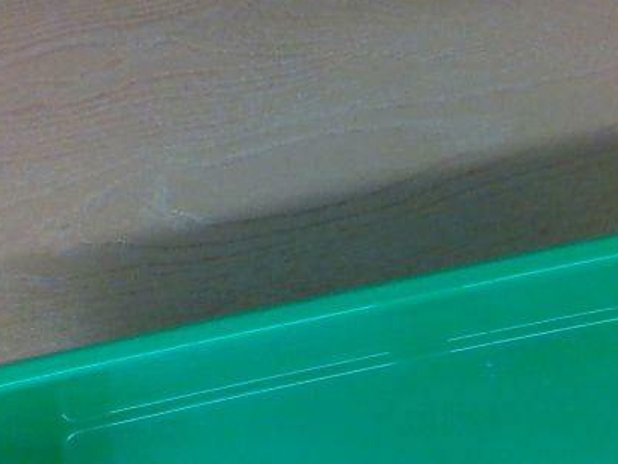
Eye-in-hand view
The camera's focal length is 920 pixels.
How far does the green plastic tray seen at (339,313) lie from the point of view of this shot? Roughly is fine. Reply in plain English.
It's 40 centimeters away.
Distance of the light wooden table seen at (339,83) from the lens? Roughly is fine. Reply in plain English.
I'd say 55 centimeters.
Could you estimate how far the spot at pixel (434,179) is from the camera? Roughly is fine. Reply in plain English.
The spot at pixel (434,179) sits about 53 centimeters away.
